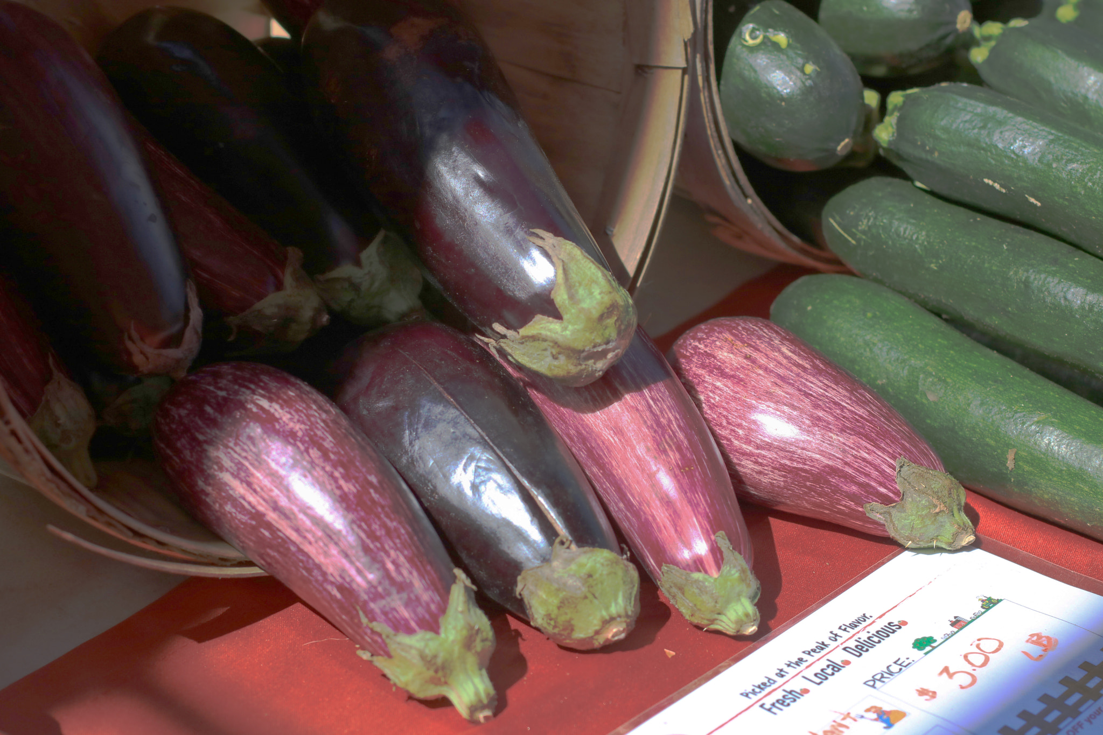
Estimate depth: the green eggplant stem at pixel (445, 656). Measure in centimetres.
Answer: Approximately 38.7 centimetres.
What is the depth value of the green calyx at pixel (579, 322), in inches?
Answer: Somewhere near 16.9 inches.
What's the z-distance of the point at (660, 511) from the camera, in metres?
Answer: Maybe 0.452 metres.
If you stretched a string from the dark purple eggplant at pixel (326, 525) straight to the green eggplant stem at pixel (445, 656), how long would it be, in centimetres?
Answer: Somewhere around 6.5 centimetres.
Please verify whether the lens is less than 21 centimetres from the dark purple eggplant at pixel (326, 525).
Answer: no
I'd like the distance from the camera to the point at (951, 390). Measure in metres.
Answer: 0.556 metres from the camera.
